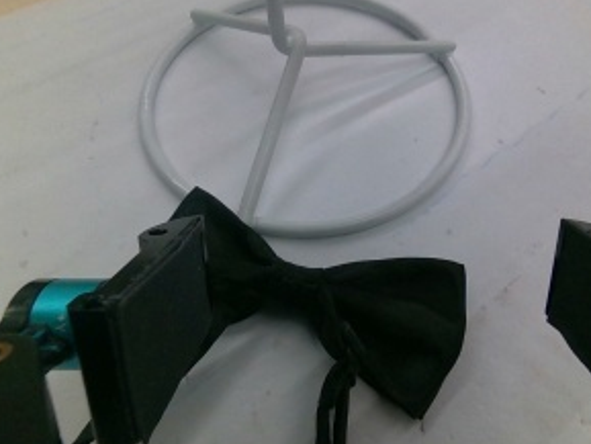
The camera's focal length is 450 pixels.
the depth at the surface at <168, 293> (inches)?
Approx. 3.3 in.
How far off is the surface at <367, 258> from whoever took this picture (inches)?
Approx. 6.0 in.
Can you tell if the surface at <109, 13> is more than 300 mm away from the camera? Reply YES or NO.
NO.
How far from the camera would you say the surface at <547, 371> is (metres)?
Approx. 0.131 m.
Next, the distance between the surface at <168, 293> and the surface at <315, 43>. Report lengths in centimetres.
Approx. 15.3 cm.
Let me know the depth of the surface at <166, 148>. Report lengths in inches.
Approx. 7.1 in.
